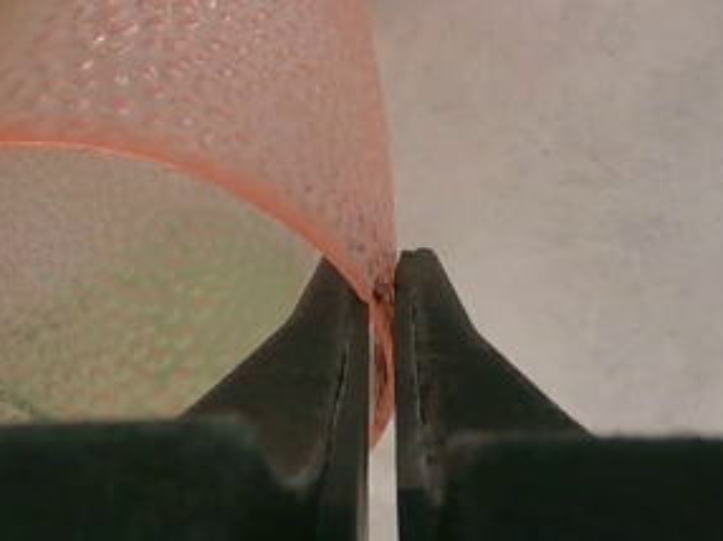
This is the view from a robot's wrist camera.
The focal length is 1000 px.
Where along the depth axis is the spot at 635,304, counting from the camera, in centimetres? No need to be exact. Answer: 22
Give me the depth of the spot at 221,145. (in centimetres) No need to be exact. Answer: 12
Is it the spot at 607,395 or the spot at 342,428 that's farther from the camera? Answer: spot at 607,395
